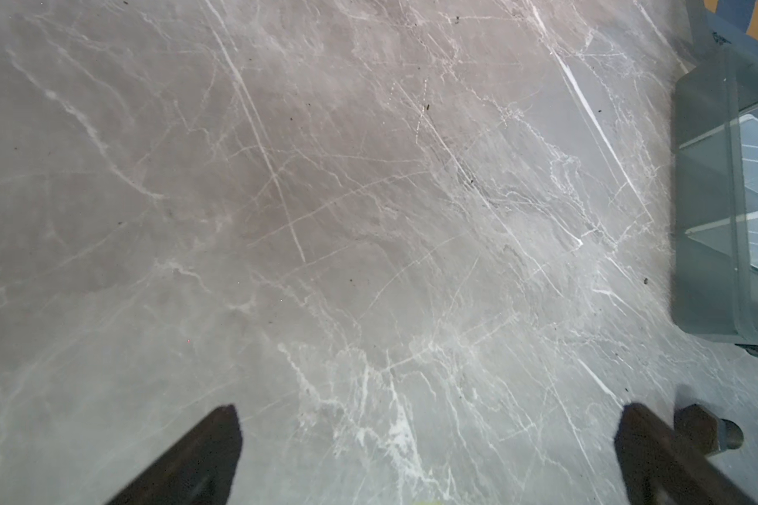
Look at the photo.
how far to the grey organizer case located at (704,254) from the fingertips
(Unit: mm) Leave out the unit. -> 241
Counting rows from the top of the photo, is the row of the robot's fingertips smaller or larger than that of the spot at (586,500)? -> smaller
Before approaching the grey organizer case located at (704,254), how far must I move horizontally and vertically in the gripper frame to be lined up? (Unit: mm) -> 181 to the right, 55 down
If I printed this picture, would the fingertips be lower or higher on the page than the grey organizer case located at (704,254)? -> lower
